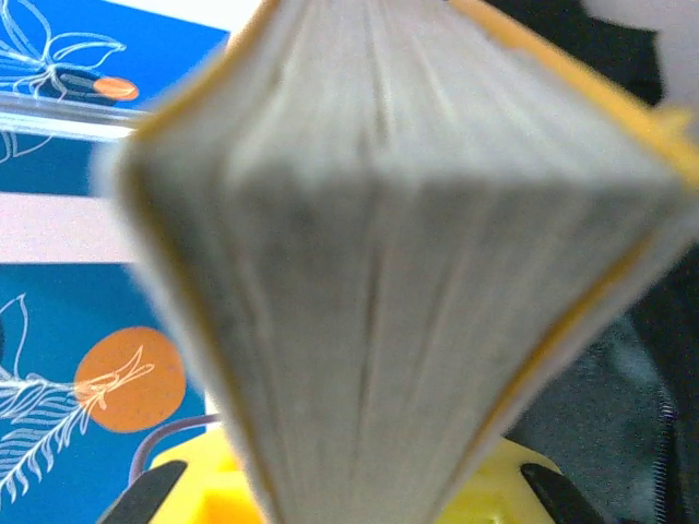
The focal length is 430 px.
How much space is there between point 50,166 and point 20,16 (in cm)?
23.8

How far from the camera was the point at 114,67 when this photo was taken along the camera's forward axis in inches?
23.33

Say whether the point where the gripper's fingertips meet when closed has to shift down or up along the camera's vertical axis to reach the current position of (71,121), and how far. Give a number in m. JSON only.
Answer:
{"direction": "up", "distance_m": 0.256}

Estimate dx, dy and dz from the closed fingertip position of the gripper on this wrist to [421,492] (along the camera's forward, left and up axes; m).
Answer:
(-0.035, -0.009, 0.002)

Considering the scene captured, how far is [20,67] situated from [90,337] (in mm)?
394

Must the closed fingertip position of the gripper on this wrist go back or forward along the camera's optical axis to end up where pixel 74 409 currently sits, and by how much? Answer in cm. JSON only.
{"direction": "forward", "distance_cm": 53.2}

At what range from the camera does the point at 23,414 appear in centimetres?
59.6

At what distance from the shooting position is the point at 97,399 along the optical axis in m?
0.642

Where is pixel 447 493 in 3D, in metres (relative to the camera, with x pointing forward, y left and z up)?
(0.059, -0.014, -0.032)

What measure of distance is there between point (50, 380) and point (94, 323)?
96mm

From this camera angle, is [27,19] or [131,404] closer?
[27,19]

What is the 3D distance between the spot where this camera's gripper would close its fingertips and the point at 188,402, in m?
0.690

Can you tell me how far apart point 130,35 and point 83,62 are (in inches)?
3.91

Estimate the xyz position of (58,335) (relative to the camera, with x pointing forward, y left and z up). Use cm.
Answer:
(63.4, 43.0, -11.3)

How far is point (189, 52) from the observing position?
1.885 feet

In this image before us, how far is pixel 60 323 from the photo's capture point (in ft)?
2.093

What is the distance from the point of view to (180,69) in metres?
0.607

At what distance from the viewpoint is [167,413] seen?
683 mm

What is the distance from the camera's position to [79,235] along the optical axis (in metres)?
0.671

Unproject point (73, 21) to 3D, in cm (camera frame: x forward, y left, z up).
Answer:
(50.7, 32.6, 28.6)

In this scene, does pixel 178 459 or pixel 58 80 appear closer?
pixel 178 459

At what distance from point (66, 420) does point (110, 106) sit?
488 millimetres

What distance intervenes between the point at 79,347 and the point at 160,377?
127 mm

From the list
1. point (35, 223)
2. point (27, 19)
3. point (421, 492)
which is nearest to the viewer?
point (421, 492)

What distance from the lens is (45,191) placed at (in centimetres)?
66.1

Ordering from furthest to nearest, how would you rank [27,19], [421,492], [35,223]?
[35,223], [27,19], [421,492]

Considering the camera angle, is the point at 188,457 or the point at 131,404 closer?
the point at 188,457
